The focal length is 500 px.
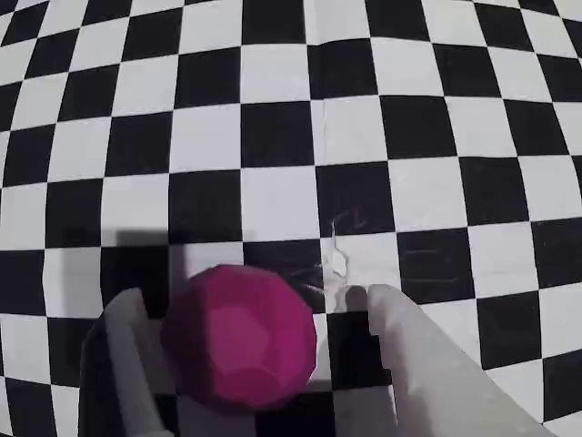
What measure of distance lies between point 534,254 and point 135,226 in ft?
0.36

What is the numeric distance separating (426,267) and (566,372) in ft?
0.18

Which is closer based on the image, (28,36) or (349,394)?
(349,394)

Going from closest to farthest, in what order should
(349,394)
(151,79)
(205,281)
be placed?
(205,281)
(349,394)
(151,79)

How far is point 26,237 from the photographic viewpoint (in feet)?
0.41

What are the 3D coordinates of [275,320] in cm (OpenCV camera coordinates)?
(-1.0, 2.0, 9.4)

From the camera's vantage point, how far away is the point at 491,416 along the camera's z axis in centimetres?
6.9

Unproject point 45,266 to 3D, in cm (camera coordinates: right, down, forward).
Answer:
(-8.2, 1.5, 12.2)

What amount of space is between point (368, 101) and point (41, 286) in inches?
4.35

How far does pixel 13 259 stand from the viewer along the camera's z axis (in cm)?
12.2

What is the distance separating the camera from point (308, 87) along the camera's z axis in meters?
0.14

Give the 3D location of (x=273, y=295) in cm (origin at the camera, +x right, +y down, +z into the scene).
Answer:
(-1.1, 1.6, 9.8)

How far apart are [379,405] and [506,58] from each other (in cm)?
11.5

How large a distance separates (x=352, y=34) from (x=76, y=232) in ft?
0.33

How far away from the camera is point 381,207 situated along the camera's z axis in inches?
5.22

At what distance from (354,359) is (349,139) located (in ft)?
0.19

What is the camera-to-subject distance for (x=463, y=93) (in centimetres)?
14.3

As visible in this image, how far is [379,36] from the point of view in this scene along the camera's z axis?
14.5 cm

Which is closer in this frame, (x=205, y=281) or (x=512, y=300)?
(x=205, y=281)

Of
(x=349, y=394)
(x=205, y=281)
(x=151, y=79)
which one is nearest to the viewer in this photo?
(x=205, y=281)

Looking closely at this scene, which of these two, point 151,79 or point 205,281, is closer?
point 205,281

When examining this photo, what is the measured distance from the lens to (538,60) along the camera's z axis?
15.1cm

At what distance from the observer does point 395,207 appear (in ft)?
0.43
